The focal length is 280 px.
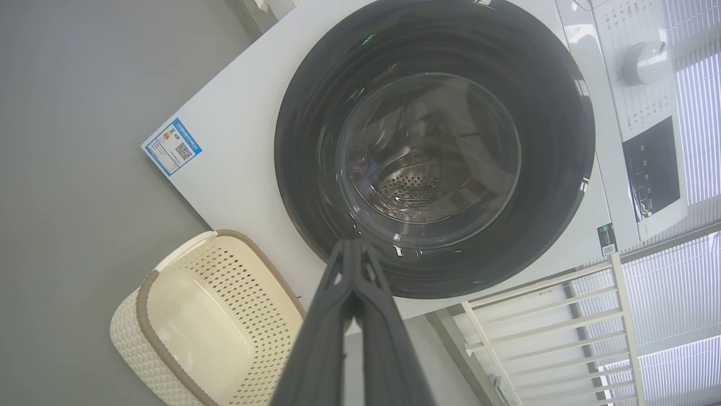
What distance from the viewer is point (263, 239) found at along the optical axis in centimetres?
54.2

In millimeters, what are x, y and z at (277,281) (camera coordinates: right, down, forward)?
(-146, 156, 492)

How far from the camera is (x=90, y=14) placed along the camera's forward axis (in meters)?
0.468

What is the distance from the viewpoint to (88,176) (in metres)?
0.381

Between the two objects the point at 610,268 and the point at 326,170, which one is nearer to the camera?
the point at 326,170

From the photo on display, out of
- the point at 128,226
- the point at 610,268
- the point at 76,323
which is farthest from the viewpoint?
the point at 610,268

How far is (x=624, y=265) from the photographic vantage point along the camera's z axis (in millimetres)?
1048

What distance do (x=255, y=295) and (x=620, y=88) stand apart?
653 millimetres

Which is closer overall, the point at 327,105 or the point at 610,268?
the point at 327,105

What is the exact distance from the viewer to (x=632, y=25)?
318 millimetres

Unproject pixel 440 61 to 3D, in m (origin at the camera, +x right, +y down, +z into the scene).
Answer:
(0.109, -0.177, 0.363)

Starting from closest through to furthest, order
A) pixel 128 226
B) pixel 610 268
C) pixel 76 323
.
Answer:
pixel 76 323 < pixel 128 226 < pixel 610 268

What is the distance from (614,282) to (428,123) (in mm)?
1213

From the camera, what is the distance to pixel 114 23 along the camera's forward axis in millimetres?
508

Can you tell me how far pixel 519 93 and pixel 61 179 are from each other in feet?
2.054

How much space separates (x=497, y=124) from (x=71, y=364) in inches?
24.31

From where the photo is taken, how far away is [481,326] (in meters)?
1.225

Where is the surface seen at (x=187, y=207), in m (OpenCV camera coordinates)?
(-0.326, 0.025, 0.514)

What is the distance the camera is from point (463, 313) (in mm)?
1205

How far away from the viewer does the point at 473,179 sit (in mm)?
448

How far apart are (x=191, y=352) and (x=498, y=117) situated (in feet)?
1.927

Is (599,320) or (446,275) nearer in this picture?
(446,275)

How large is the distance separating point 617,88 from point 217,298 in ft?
2.318
